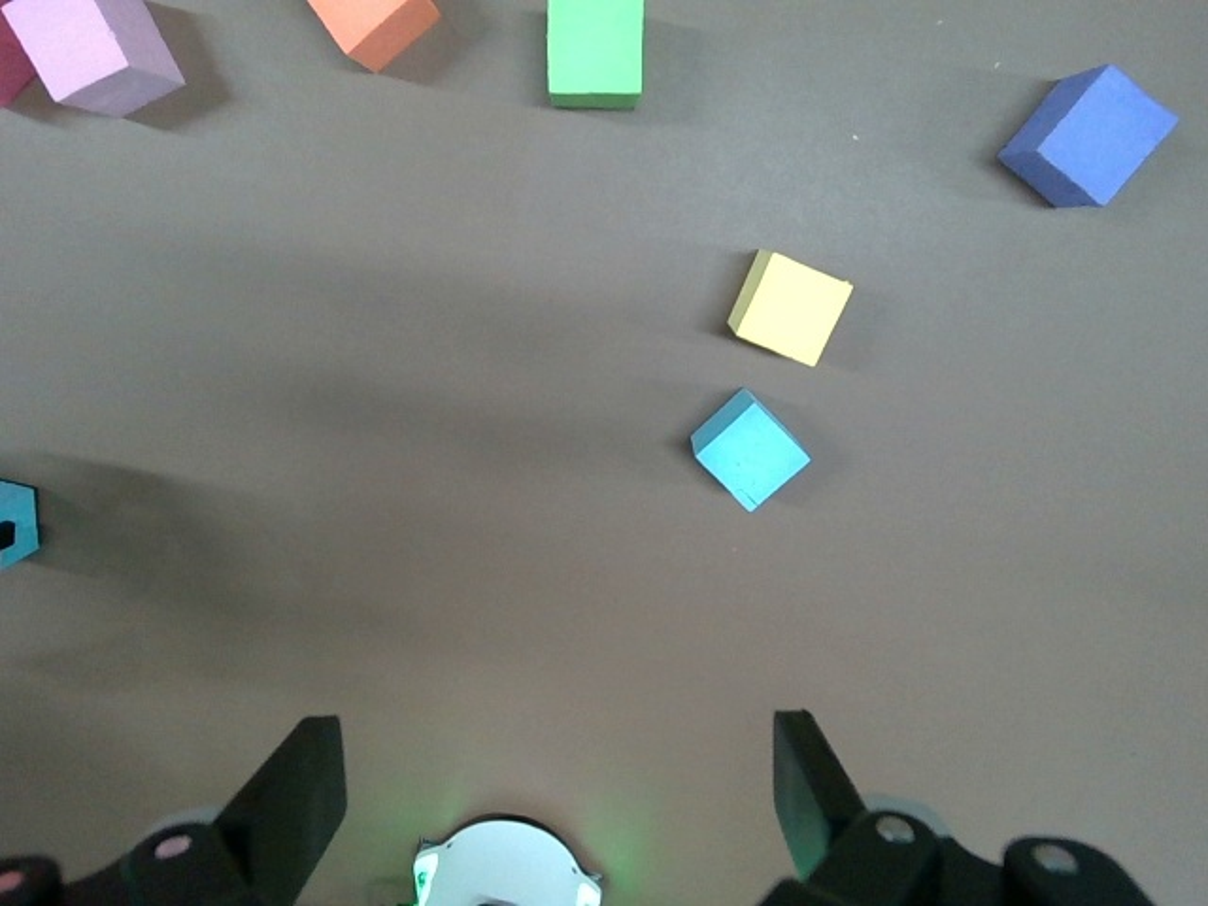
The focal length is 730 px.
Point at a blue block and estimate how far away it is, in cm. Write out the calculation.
Location: (1097, 127)
Opposite edges: (1043, 100), (1131, 174)
Apparent span = √((1131 - 1043)² + (174 - 100)²) = 115 px
Real span ≈ 7.6 cm
Depth = focal length · real span / apparent span = 730 · 7.6 / 115 = 48.2 cm
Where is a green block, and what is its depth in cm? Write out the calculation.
Location: (593, 42)
Opposite edges: (548, 54), (640, 54)
Apparent span = 640 - 548 = 92 px
Real span ≈ 5.8 cm
Depth = focal length · real span / apparent span = 730 · 5.8 / 92 = 46.0 cm
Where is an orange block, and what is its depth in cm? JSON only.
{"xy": [370, 29], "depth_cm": 46.0}
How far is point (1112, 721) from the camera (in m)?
0.643
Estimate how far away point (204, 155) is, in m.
0.543
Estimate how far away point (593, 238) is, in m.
0.547
